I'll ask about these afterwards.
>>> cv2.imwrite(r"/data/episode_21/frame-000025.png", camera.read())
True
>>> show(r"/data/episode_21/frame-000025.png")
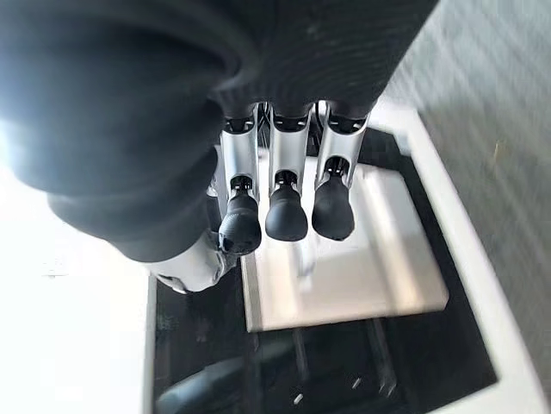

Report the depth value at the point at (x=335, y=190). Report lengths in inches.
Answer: Around 5.0 inches.
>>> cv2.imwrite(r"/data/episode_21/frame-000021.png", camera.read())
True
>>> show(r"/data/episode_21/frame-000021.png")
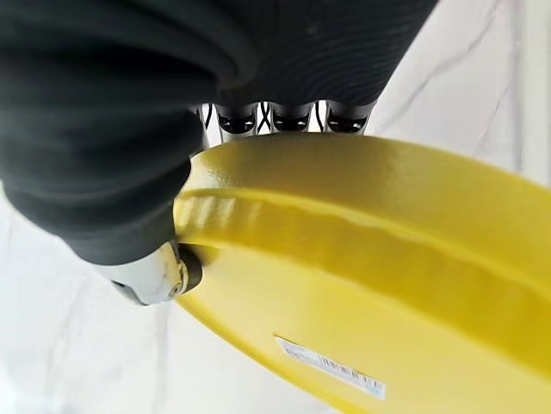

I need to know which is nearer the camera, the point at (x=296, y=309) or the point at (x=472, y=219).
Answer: The point at (x=472, y=219).
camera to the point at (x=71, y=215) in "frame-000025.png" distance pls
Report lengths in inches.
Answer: Close to 2.5 inches.
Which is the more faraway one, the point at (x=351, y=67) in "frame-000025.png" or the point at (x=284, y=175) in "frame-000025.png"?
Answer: That would be the point at (x=284, y=175) in "frame-000025.png".
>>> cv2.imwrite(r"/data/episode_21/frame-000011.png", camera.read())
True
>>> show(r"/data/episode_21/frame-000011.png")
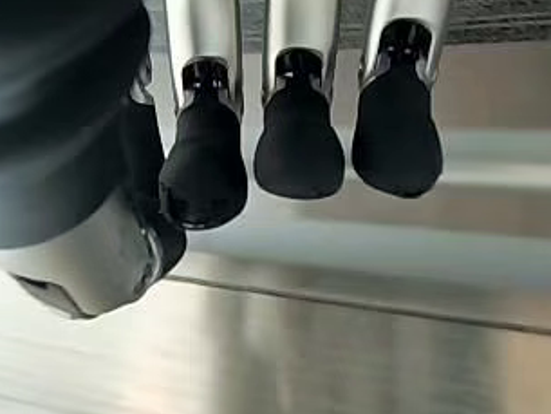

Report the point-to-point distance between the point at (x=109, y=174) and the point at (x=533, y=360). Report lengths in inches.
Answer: It's about 3.2 inches.
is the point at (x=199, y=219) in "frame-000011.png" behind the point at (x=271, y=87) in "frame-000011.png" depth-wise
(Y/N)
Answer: N.
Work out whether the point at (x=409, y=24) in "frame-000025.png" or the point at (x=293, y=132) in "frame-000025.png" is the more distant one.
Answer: Probably the point at (x=293, y=132) in "frame-000025.png".
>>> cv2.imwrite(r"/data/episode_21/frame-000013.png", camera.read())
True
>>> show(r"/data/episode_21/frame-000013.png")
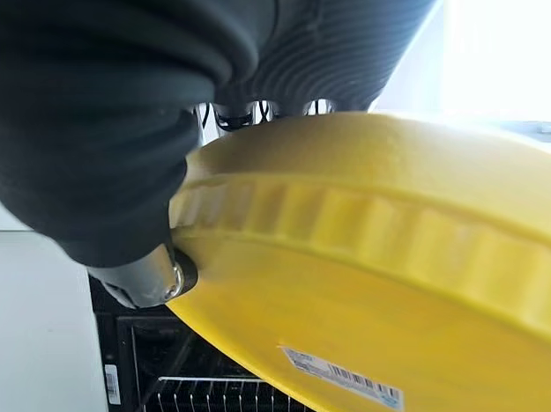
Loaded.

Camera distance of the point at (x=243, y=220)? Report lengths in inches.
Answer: Roughly 3.2 inches from the viewpoint.
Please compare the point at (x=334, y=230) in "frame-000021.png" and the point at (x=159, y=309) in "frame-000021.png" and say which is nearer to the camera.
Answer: That's the point at (x=334, y=230) in "frame-000021.png".
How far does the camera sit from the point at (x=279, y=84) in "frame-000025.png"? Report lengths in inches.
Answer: Looks like 2.8 inches.
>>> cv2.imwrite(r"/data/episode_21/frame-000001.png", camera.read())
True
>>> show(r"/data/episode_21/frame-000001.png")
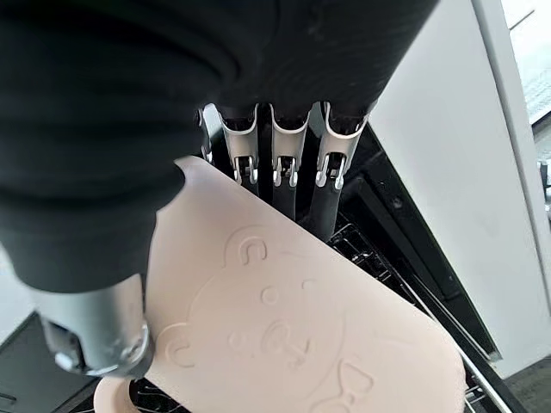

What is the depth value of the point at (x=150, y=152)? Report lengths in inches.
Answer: About 2.1 inches from the camera.
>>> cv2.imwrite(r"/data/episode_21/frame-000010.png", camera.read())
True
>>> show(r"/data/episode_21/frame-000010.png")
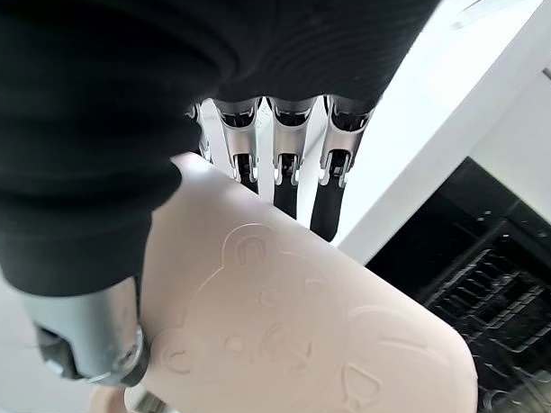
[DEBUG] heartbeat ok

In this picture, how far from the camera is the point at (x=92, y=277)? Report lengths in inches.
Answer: Depth: 2.3 inches.
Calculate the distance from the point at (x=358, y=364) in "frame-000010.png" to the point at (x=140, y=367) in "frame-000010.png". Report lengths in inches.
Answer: Around 2.7 inches, point to point.
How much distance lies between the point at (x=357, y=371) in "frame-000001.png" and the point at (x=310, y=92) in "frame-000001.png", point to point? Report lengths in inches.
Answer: The distance is about 3.5 inches.
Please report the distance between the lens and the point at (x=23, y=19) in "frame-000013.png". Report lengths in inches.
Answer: I'd estimate 1.5 inches.
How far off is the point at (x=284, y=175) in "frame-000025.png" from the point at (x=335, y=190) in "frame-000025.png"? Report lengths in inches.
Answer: The distance is about 1.0 inches.
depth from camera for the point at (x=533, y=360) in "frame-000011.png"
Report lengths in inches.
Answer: 4.2 inches, roughly.
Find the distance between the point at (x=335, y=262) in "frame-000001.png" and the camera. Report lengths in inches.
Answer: 3.9 inches.
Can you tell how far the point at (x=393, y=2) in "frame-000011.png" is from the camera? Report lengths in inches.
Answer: 4.8 inches or so.
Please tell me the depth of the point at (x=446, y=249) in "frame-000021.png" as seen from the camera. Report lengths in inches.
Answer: Approximately 2.8 inches.
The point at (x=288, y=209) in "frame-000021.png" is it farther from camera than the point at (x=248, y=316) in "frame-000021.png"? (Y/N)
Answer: N.
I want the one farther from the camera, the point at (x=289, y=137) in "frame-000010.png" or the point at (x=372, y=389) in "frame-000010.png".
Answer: The more distant is the point at (x=289, y=137) in "frame-000010.png".
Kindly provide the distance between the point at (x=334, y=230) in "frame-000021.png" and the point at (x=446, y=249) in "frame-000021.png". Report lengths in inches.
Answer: About 1.1 inches.
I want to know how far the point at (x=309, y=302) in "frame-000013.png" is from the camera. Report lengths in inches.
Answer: 4.9 inches from the camera.
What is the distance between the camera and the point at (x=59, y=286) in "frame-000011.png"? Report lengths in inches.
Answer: I'd say 3.4 inches.
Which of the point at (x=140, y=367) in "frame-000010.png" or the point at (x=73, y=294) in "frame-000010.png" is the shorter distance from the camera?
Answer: The point at (x=73, y=294) in "frame-000010.png" is the nearer one.
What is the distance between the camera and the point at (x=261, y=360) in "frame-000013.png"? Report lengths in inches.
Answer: Somewhere near 7.0 inches.
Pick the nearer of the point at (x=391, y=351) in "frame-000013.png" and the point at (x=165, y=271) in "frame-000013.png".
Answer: The point at (x=165, y=271) in "frame-000013.png".
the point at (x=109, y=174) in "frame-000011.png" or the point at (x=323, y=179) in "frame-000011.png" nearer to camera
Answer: The point at (x=109, y=174) in "frame-000011.png", by the look of it.
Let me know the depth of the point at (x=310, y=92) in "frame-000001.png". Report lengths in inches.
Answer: The depth is 2.8 inches.
